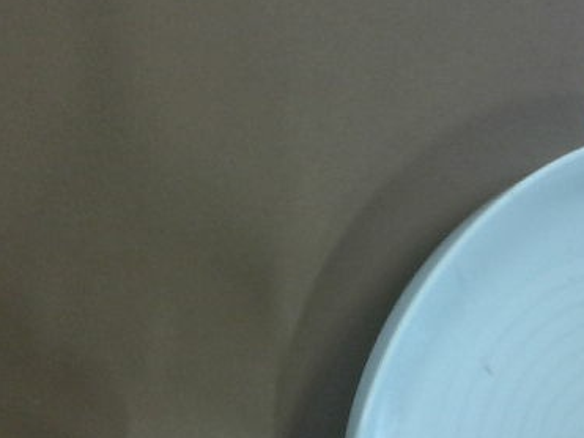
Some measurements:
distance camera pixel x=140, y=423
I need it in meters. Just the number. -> 0.171
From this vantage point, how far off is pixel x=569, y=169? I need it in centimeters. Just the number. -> 18.5
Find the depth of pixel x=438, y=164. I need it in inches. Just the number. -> 7.5
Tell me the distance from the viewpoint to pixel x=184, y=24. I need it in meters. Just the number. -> 0.164
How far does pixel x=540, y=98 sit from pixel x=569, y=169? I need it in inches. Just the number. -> 1.0
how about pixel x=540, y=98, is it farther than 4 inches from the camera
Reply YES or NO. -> YES
